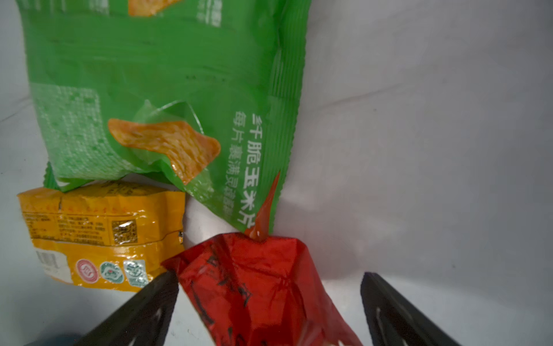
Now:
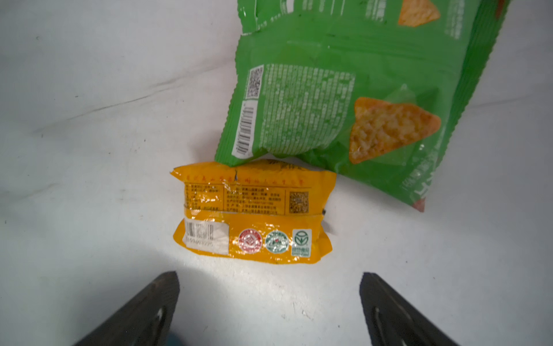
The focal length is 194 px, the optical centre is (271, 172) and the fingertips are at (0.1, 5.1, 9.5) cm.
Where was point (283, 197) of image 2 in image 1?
[106, 226]
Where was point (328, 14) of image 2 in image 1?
[49, 12]
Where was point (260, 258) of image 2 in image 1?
[104, 286]
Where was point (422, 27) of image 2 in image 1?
[162, 15]
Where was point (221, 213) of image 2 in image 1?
[56, 242]
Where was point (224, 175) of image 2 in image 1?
[50, 203]
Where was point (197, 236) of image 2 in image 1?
[46, 264]
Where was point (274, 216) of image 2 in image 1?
[101, 247]
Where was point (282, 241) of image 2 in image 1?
[116, 272]
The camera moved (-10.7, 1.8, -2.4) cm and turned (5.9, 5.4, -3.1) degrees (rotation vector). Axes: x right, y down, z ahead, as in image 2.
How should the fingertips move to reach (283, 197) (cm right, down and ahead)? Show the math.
In image 1: (106, 226)
Lens distortion: small
Corrected for the turn = (106, 226) rotated by (-5.9, -5.4, 3.1) degrees = (61, 244)
Parallax in x = 61 - 283 = -222 px
Pixels from centre = 61 - 271 = -210 px
Depth = (focal length · move right - pixels from centre · move ahead) / parallax = (194 · (-10.7) - (-210) · (-2.4)) / (-222) = (-2075.8 - 504) / (-222) = -2579.8 / (-222) = 11.6 cm
Right of the camera = (x - centre x) · depth / focal length = (283 - 271) · 11.6 / 194 = 0.7 cm
Down from the camera = (y - centre y) · depth / focal length = (197 - 172) · 11.6 / 194 = 1.5 cm
Offset = (right, down, depth) - fingertips = (0.7, 1.5, 11.6) - (0.1, 5.1, 9.5) = (0.6, -3.6, 2.1) cm
Is that point where the fingertips would close? no
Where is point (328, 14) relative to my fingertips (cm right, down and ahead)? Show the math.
In image 1: (49, 12)
Lens distortion: small
Corrected for the turn = (49, 12) rotated by (-5.9, -5.4, 3.1) degrees = (33, 15)
Parallax in x = 33 - 328 = -295 px
Pixels from centre = 33 - 271 = -238 px
Depth = (focal length · move right - pixels from centre · move ahead) / parallax = (194 · (-10.7) - (-238) · (-2.4)) / (-295) = (-2075.8 - 571.2) / (-295) = -2647 / (-295) = 9.0 cm
Right of the camera ≈ 2.7 cm
Down from the camera ≈ -6.8 cm
Offset = (right, down, depth) - fingertips = (2.7, -6.8, 9.0) - (0.1, 5.1, 9.5) = (2.6, -11.9, -0.5) cm
Is that point where the fingertips would close? no
